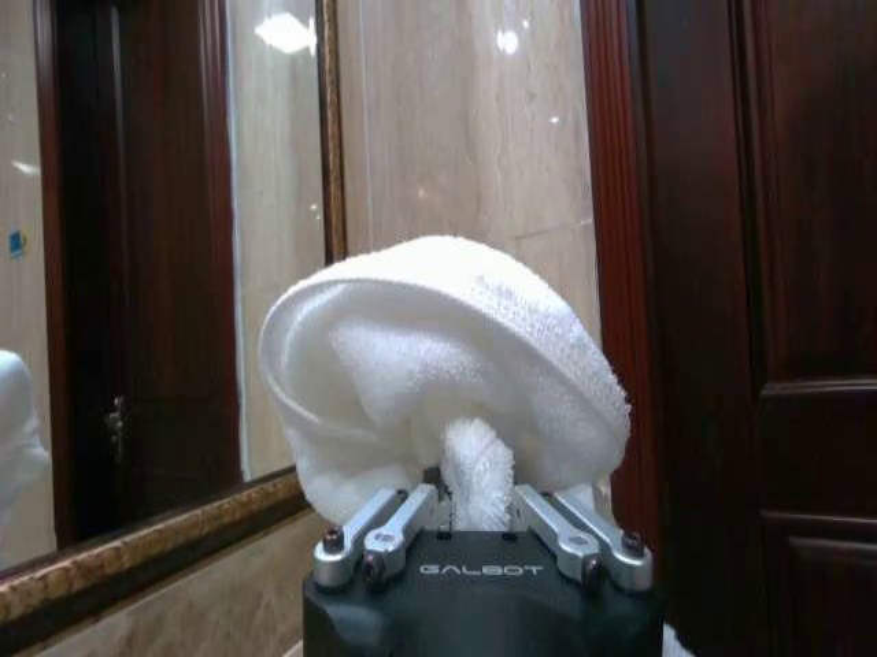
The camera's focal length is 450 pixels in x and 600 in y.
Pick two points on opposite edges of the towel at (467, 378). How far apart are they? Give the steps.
Physical size ~ 14.5 cm
Edges: (289, 441), (587, 336)
Size in the image = sqrt((587 - 289)**2 + (441 - 336)**2) = 316 px
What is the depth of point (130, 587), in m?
0.414
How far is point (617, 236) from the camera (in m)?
0.606
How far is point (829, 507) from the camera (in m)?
0.598
